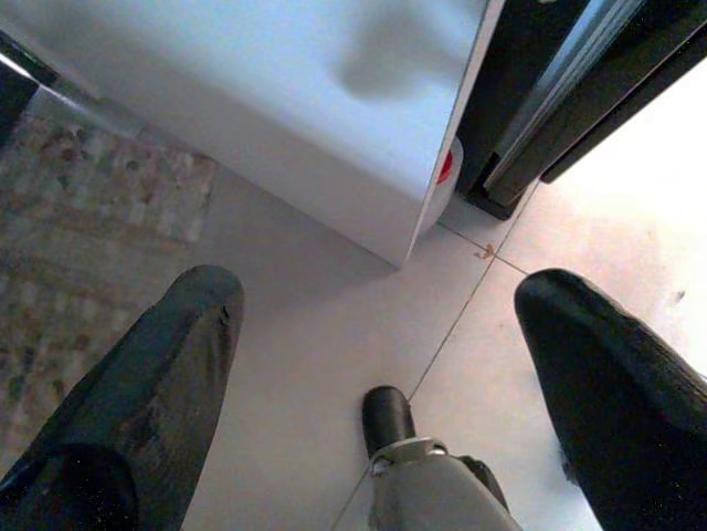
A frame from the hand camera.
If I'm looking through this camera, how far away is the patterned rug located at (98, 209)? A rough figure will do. 67 centimetres, roughly.
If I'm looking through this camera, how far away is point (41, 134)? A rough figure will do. 70 centimetres, roughly.
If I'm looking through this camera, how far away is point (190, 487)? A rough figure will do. 8 centimetres, roughly.
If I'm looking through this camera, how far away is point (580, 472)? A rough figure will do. 8 centimetres, roughly.
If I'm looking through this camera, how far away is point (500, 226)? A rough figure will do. 63 centimetres, roughly.
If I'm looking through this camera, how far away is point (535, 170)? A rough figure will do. 46 centimetres, roughly.
